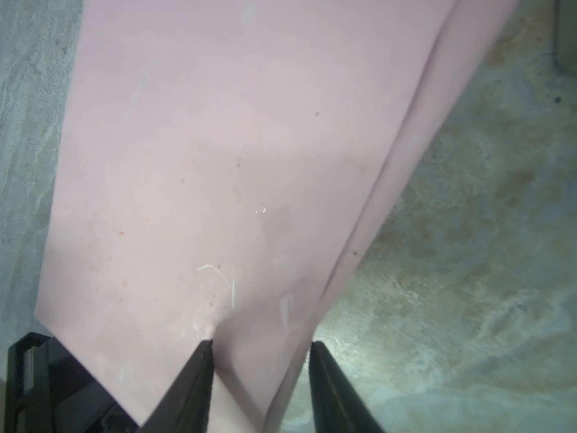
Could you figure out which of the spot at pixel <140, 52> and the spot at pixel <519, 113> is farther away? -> spot at pixel <519, 113>
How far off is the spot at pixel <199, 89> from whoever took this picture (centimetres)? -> 9.1
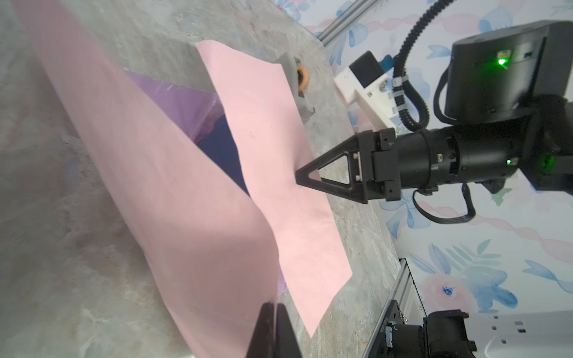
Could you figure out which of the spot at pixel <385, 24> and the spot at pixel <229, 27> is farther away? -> spot at pixel <385, 24>
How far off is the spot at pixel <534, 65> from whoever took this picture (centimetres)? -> 17.6
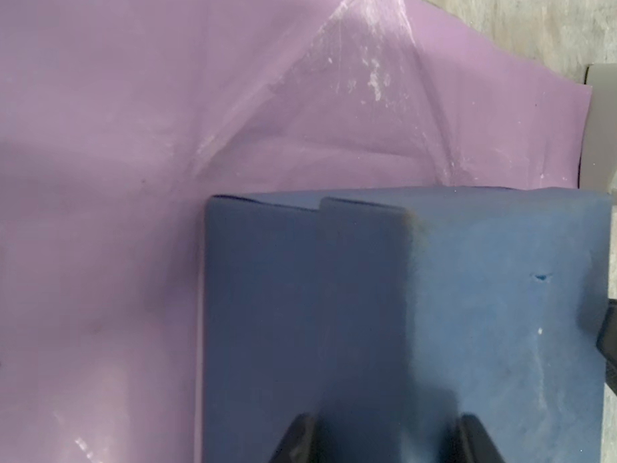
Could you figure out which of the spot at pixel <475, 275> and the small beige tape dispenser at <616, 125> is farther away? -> small beige tape dispenser at <616, 125>
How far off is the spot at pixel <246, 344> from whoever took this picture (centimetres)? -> 11.9
